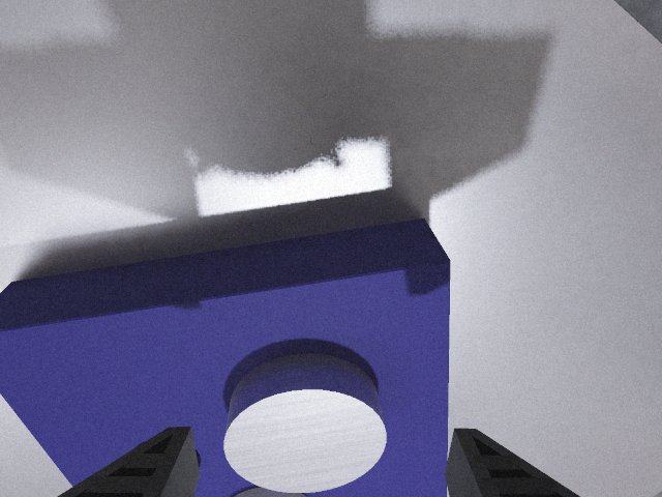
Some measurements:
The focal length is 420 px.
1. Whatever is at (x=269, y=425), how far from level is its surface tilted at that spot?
Around 0 deg.
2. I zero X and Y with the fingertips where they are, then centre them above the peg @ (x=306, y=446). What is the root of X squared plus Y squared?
Around 0.034m.
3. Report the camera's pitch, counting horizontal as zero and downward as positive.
Around 60 deg.
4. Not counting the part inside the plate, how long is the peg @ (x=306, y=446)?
Around 0.014m.
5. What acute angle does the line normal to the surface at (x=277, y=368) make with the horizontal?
Around 0 deg.
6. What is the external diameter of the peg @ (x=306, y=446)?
Around 0.050m.
